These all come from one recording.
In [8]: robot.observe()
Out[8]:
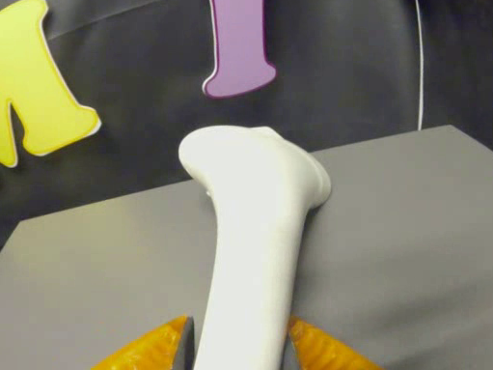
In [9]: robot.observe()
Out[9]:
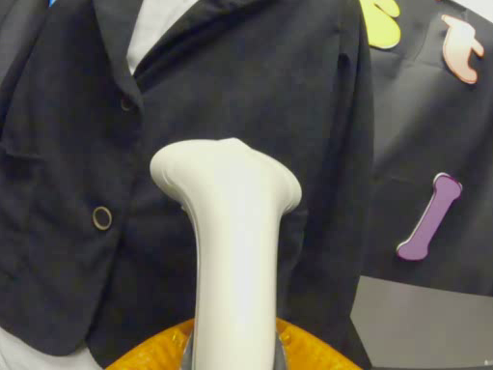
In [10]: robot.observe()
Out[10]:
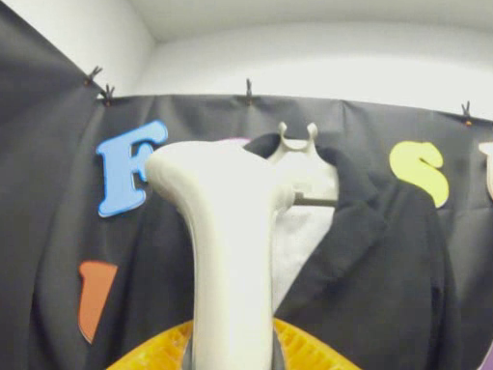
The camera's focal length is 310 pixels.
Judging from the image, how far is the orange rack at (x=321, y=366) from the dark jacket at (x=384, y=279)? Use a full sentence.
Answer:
distance from the orange rack at (x=321, y=366) to the dark jacket at (x=384, y=279) is roughly 0.256 meters
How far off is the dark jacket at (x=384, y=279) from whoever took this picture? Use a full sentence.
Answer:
The estimated depth of the dark jacket at (x=384, y=279) from the camera is 0.307 meters.
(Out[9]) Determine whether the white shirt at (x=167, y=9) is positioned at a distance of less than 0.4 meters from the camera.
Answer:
yes
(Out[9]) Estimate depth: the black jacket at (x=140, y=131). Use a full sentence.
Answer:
The distance from the camera to the black jacket at (x=140, y=131) is 0.272 meters.
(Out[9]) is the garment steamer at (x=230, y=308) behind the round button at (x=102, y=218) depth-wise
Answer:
no
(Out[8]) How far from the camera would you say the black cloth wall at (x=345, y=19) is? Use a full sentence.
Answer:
In camera coordinates, the black cloth wall at (x=345, y=19) has a depth of 0.471 meters.
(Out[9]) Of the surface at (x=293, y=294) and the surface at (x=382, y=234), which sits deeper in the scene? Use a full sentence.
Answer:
Comparing how far the surface at (x=293, y=294) and the surface at (x=382, y=234) are from the camera, the farther is the surface at (x=382, y=234).
